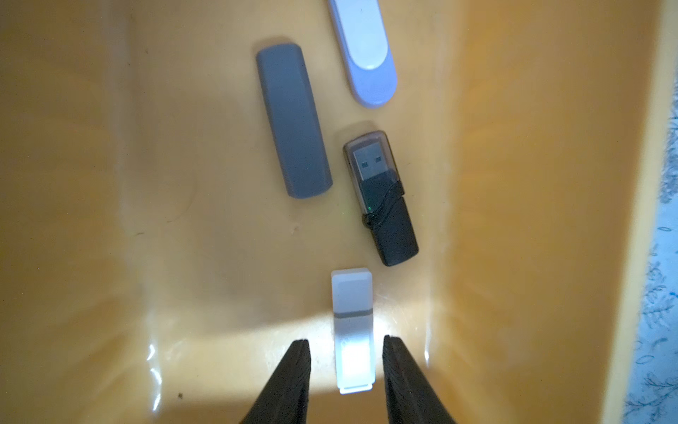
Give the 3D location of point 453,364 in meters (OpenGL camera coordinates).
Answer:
(0.055, -0.070, -0.119)

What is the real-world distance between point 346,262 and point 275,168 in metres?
0.049

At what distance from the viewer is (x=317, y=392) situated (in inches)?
4.51

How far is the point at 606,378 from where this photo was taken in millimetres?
68

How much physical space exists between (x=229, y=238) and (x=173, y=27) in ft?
0.251

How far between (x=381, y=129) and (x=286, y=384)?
0.298 ft

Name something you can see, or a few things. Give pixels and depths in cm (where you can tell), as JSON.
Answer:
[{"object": "black drive", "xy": [389, 216], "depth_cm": 10.2}, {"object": "grey drive", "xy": [292, 121], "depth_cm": 9.3}, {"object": "white flash drive", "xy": [352, 304], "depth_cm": 10.9}, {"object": "lilac drive", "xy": [366, 55], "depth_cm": 9.3}, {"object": "storage box", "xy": [532, 184]}]

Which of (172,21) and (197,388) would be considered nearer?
(172,21)

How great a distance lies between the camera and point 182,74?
0.090 m

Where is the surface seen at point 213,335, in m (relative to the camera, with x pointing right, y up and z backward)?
(-0.057, -0.051, -0.105)

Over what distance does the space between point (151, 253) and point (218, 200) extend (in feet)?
0.114

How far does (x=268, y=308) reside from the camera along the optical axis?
0.348ft

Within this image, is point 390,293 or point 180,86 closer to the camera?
point 180,86

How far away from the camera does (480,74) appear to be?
99mm

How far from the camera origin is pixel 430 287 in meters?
0.113

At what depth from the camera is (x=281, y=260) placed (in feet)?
0.340

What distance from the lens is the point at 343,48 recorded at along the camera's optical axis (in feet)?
0.304
